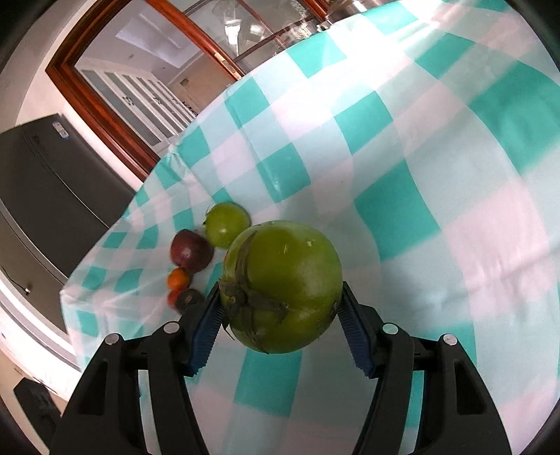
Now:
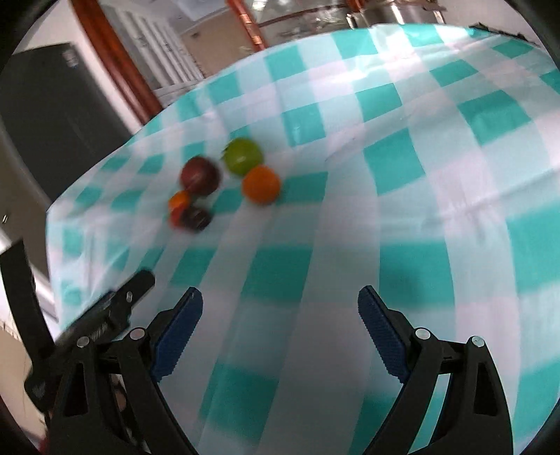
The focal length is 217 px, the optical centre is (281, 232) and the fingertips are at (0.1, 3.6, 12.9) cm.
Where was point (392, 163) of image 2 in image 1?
[394, 214]
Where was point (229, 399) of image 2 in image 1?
out of view
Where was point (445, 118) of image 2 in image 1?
[456, 132]
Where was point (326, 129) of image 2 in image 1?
[309, 173]
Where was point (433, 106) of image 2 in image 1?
[434, 114]
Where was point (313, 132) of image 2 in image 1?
[296, 180]
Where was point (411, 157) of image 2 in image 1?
[417, 203]
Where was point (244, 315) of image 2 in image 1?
[236, 430]
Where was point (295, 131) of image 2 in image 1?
[276, 183]
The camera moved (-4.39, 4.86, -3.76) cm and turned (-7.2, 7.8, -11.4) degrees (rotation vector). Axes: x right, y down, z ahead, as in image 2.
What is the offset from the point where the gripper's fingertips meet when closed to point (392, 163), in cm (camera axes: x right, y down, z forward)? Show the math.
Same point in image 1: (394, 214)
Lens distortion: too large to triangulate
Estimated depth ~ 17.7 cm
Right of the camera ~ 10.4 cm
Down from the camera ~ -6.5 cm
From the fingertips = (right, down, depth) - fingertips = (10.4, -6.5, 17.7) - (0.1, 3.6, 12.9) = (10.3, -10.1, 4.8) cm
Between the fingers? no
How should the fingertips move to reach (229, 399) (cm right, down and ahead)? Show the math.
Same point in image 1: out of view, so can't triangulate
Estimated depth ~ 11.8 cm
Right of the camera ~ -3.8 cm
Down from the camera ~ 11.9 cm
From the fingertips = (right, down, depth) - fingertips = (-3.8, 11.9, 11.8) - (0.1, 3.6, 12.9) = (-3.9, 8.3, -1.1) cm
Between the fingers? no
